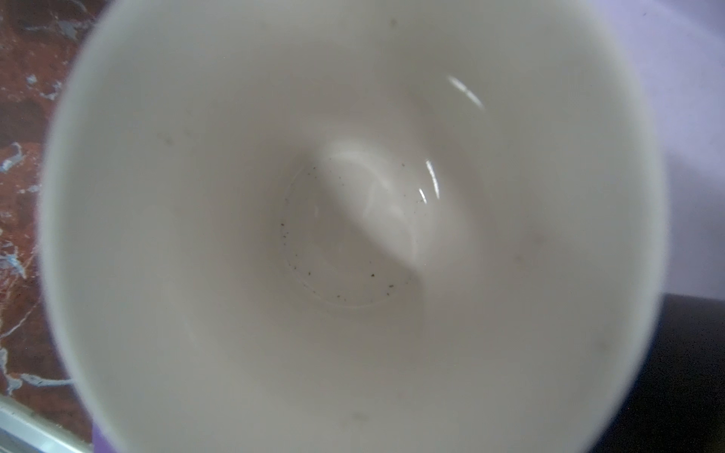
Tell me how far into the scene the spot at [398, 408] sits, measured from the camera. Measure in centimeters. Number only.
6.3
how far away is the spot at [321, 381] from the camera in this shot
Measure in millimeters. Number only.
66
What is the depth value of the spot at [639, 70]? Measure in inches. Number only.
4.8
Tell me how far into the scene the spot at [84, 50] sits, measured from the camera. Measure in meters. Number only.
0.123
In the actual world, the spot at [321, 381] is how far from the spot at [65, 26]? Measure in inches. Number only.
7.6
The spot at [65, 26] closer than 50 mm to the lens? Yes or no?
No
